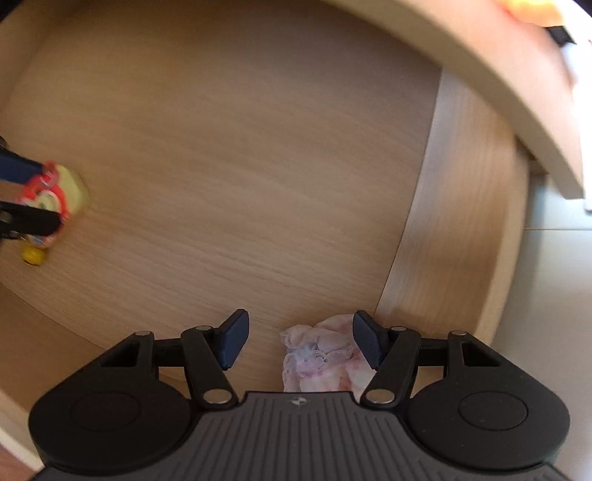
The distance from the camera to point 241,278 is 16 centimeters.
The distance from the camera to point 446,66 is 8 centimeters.
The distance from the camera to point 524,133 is 9 centimeters.
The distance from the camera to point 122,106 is 13 centimeters.
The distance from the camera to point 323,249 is 17 centimeters.
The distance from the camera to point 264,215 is 16 centimeters.
